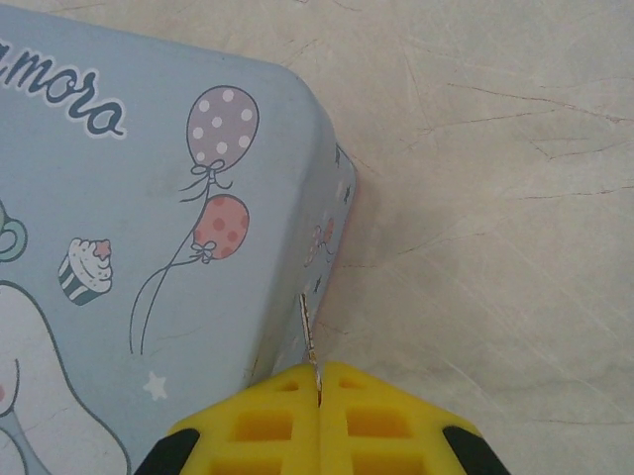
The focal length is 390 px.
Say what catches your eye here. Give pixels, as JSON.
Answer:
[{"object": "key", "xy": [306, 328]}]

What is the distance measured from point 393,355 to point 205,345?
0.266ft

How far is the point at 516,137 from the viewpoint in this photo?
133mm

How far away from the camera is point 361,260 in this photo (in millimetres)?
146

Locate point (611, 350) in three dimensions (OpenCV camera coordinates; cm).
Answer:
(9.8, 3.7, 12.6)

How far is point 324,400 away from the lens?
0.239 feet

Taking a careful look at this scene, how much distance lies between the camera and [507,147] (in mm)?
134

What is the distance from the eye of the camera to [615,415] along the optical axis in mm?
126

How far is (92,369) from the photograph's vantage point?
0.094 meters

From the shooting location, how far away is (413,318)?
0.141 m

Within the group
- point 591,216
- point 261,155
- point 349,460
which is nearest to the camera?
point 349,460

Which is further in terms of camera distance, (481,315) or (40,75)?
(481,315)

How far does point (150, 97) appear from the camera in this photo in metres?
0.096

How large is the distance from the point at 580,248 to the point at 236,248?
0.114 meters

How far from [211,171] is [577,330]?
0.416 ft

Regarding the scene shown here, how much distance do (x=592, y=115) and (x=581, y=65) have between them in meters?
0.017

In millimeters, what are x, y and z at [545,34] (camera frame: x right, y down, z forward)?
(79, -70, 131)

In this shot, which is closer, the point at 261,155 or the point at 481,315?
the point at 261,155
